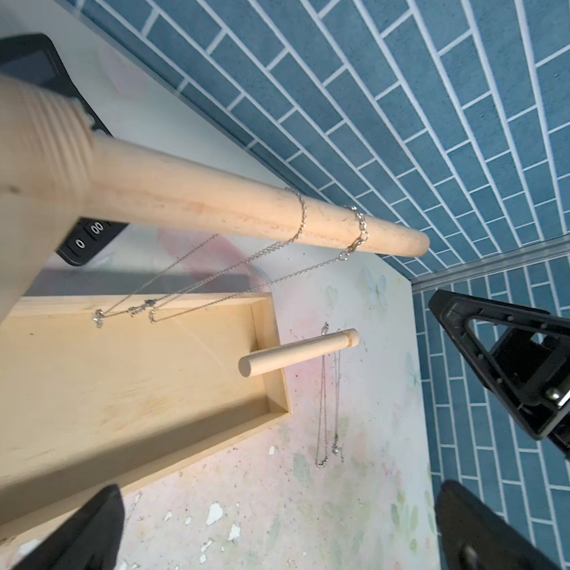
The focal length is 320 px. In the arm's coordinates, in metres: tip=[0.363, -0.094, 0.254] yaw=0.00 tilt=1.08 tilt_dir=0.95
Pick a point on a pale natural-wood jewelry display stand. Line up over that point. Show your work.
Pale natural-wood jewelry display stand: at (73, 408)
Going straight down, the gripper lands at: (55, 448)
Gap right in the image ~ 0.008 m
Gap up in the image ~ 0.028 m
Image right, in the arm's axes = (cos(yaw), sin(yaw)) = (cos(0.00), sin(0.00)) = (1.000, 0.000)
Image up, in the arm's axes = (-sin(yaw), cos(yaw)) = (0.000, 1.000)
Move = gap right * image right + gap up * image up = 0.008 * (1.000, 0.000) + 0.028 * (0.000, 1.000) = (0.008, 0.028) m
Target = tip + move = (0.363, -0.094) + (0.008, 0.028) = (0.371, -0.066) m
Distance to move = sqrt(0.008**2 + 0.028**2) = 0.029 m
Lined up already (within 0.02 m)? 0.029 >= 0.02, so no
